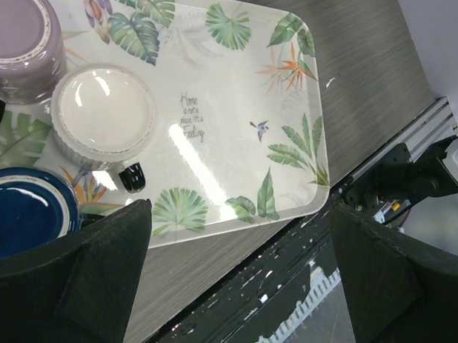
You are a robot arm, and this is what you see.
To push the blue mug at column 15, row 210 out of the shot without it ever being centred, should the camera turn right or left? Return JSON.
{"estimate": "right"}
The blue mug at column 15, row 210 sits toward which compass direction, west or east, if this photo was taken with the camera level and looking south? Return JSON.
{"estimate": "east"}
